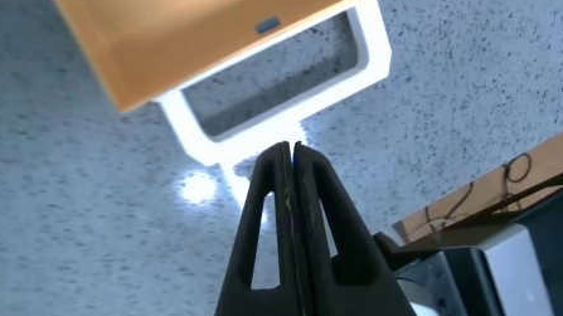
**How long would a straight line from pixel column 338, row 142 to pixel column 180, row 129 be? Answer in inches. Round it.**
5

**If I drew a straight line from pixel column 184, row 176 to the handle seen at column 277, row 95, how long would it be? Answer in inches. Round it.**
3

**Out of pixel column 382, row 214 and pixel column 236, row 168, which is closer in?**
pixel column 236, row 168

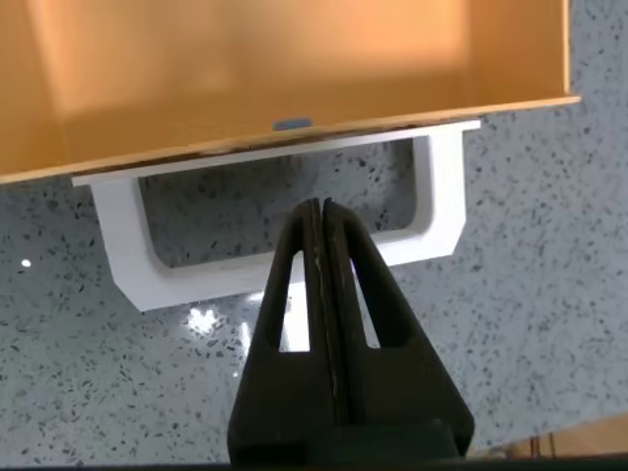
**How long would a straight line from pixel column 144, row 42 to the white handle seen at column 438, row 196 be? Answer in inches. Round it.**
6

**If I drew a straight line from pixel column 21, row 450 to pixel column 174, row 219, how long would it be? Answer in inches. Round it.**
5

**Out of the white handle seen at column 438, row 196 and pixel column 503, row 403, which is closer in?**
white handle seen at column 438, row 196

